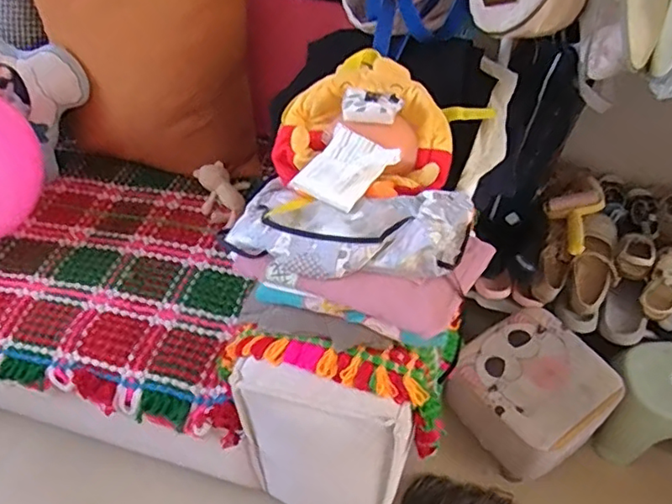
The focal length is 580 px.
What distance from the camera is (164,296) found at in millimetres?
1079

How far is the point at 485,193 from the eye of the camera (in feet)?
3.12

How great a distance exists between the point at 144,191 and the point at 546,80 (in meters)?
0.81

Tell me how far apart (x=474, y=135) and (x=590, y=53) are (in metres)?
0.20

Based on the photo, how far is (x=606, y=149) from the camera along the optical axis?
1.39 m

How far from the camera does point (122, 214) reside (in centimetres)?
119.7

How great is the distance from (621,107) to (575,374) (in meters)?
0.63

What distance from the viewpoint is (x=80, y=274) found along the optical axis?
3.641 feet

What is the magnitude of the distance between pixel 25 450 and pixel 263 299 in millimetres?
1027

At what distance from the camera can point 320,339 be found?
2.606 feet

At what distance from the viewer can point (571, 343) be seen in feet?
3.81

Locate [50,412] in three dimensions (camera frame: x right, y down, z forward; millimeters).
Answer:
(-722, 407, 1475)

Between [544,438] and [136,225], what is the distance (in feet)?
2.90

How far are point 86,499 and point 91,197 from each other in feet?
2.43

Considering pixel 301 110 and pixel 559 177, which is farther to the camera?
pixel 559 177

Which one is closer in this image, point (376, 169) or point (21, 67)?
point (376, 169)

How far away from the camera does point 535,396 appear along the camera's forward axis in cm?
110.4

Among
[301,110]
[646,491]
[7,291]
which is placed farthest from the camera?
[646,491]

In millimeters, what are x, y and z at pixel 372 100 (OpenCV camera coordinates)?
(55, -226, 869)

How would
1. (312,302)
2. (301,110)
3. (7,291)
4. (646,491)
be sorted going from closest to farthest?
(312,302) < (301,110) < (7,291) < (646,491)

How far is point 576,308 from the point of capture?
1233 millimetres

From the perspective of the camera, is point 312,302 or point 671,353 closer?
point 312,302

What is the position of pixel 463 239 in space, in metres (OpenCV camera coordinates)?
(0.172, -0.016, 0.788)
